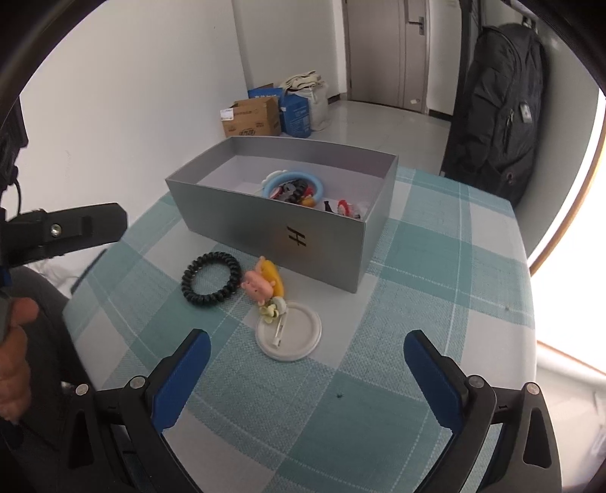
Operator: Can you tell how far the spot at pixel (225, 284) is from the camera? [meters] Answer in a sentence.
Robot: Relative to the camera, the spot at pixel (225, 284) sits at a depth of 0.171 m.
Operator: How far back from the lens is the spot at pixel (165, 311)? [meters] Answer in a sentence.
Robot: The spot at pixel (165, 311) appears at a camera distance of 0.157 m.
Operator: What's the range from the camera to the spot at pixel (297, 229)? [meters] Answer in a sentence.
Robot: The spot at pixel (297, 229) has a depth from the camera of 0.137 m.
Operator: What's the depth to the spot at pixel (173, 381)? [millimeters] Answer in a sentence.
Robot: The z-distance from the camera to the spot at pixel (173, 381) is 65 mm.
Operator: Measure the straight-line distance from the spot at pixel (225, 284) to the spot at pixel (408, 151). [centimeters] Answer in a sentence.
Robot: Going straight from the spot at pixel (225, 284) to the spot at pixel (408, 151) covers 139.4 cm.
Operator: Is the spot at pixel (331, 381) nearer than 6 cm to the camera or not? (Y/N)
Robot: N
